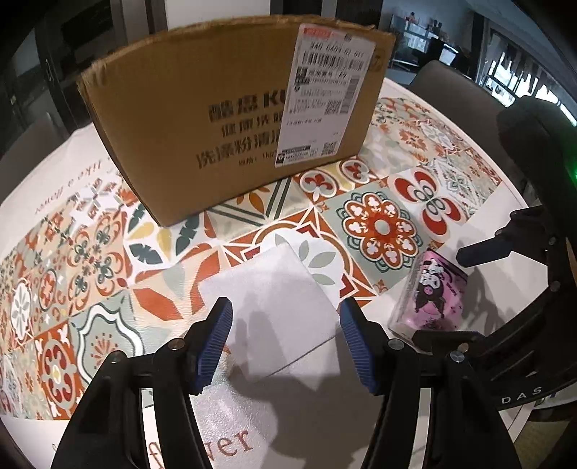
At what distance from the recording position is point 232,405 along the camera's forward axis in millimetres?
118

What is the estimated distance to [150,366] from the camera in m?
0.064

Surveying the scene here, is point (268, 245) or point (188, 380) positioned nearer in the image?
point (188, 380)

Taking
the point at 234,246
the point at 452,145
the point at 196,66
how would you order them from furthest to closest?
the point at 452,145 → the point at 234,246 → the point at 196,66

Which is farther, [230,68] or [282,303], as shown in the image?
[282,303]

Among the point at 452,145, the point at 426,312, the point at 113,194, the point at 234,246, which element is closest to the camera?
the point at 426,312

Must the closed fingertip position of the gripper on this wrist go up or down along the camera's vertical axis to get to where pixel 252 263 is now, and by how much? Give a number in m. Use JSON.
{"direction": "up", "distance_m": 0.021}

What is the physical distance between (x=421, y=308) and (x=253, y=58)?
0.194 m

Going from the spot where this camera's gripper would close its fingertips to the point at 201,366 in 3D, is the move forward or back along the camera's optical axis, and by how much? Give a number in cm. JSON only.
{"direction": "back", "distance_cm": 6.2}

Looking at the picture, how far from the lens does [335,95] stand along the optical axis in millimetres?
147

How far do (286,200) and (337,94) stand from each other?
0.348ft

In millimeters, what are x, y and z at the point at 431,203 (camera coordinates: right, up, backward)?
(168, 49, -213)

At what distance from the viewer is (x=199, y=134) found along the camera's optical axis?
0.124 metres

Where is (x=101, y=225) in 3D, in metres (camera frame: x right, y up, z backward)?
(-0.201, 0.022, -0.180)

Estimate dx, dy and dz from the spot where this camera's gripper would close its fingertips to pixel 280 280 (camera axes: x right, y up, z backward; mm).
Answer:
(-4, 9, -32)

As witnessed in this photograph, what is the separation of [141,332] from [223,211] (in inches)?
4.94

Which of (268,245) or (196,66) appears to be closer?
(196,66)

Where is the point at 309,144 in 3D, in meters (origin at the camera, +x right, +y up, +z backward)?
(0.021, 0.091, -0.184)

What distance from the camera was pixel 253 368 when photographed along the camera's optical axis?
0.430 ft

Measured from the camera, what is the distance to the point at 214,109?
0.114 metres

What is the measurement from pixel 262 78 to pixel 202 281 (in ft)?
0.489

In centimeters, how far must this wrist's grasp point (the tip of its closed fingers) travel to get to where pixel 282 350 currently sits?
3.6

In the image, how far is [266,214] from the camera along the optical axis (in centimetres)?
19.2

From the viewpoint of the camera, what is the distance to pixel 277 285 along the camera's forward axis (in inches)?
6.31

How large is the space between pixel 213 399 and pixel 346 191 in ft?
0.698

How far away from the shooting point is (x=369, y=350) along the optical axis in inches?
2.89

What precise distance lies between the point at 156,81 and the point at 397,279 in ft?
0.714
